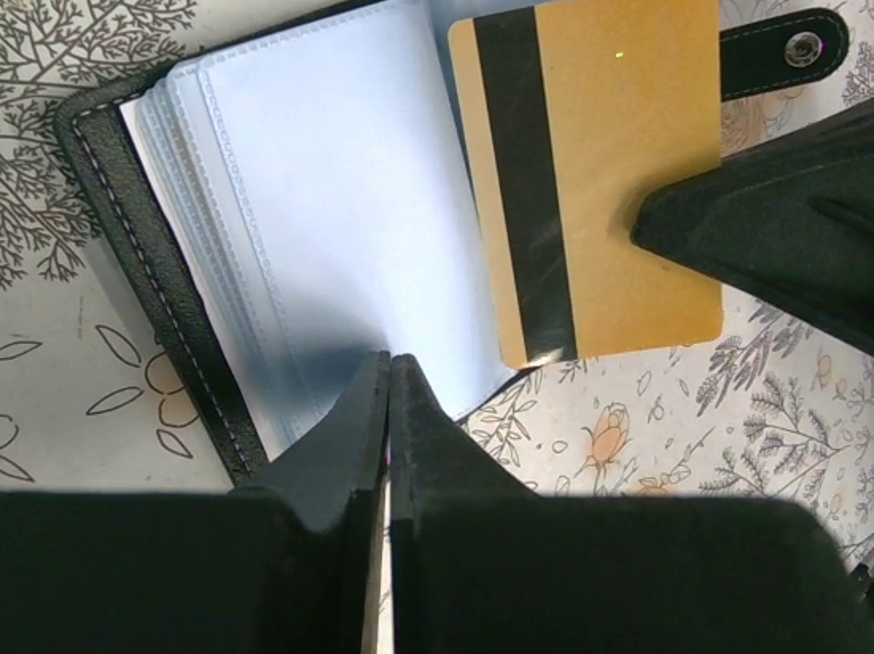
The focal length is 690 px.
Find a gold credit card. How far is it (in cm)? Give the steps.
Pixel: (616, 129)
Opposite edges: (475, 192), (719, 155)
Size in pixels = √((719 - 475)² + (192 - 155)²) = 247 px
Actual size ≈ 5.4 cm
Depth = focal length × actual size / size in pixels = 690 × 5.4 / 247 = 15.1 cm
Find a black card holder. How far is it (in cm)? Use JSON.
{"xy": [328, 177], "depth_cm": 13.7}
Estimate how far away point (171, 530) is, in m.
0.03
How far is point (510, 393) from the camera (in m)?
0.19
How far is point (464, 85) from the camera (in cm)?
14.7
